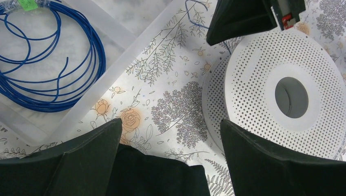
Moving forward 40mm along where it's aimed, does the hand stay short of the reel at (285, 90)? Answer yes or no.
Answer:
Yes
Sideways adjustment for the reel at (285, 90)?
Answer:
Right 16.3cm
